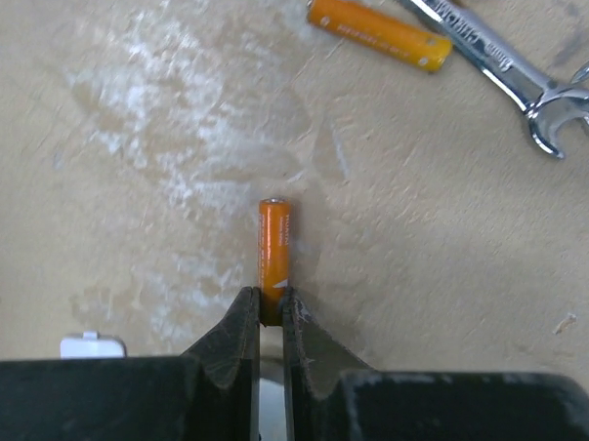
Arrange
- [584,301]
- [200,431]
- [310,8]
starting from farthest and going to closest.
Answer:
[584,301] → [310,8] → [200,431]

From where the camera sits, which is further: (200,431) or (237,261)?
(237,261)

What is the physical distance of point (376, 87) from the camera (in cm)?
13.6

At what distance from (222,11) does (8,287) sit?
135mm

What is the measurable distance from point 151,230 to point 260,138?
0.053 m

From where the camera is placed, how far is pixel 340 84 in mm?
136

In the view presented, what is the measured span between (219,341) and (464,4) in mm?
118

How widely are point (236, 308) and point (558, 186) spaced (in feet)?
0.362

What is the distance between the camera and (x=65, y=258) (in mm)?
160

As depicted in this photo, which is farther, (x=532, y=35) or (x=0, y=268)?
(x=0, y=268)

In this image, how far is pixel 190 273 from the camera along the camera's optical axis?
0.158 metres

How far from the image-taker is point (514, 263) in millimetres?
148

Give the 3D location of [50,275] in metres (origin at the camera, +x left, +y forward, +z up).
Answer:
(0.096, 0.162, -0.022)

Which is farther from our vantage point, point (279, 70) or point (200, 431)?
point (279, 70)

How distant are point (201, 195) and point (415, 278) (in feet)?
0.267

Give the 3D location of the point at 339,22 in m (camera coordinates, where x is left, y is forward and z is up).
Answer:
(-0.013, 0.124, 0.058)

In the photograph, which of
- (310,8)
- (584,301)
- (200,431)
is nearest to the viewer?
(200,431)

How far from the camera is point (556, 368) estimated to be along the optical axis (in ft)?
0.518

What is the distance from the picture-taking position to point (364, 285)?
15.4 centimetres

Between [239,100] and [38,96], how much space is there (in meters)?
0.071

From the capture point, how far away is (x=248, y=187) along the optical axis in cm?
14.7

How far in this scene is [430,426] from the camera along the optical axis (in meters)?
0.031

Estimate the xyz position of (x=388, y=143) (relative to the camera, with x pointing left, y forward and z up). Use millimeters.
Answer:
(-30, 140, 25)
